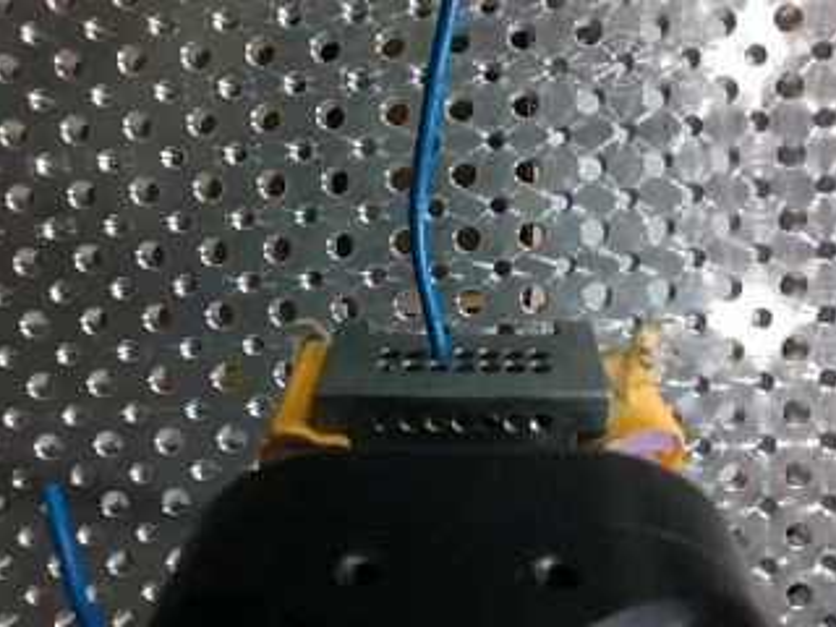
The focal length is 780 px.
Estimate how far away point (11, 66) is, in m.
0.24
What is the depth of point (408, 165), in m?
0.24
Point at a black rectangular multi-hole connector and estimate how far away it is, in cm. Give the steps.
Position in the image: (518, 387)
Opposite edges: (320, 384), (604, 384)
Apparent span = 604 - 320 = 284 px
Real span ≈ 4.1 cm
Depth = focal length × real span / apparent span = 780 × 4.1 / 284 = 11.3 cm
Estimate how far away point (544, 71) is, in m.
0.24
